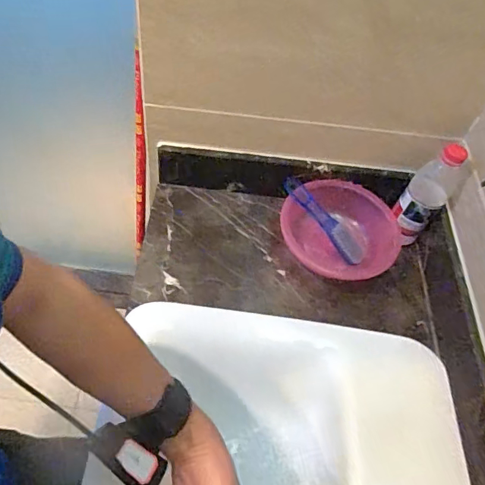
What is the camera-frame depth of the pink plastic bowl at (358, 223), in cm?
80.5
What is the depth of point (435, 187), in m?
0.732
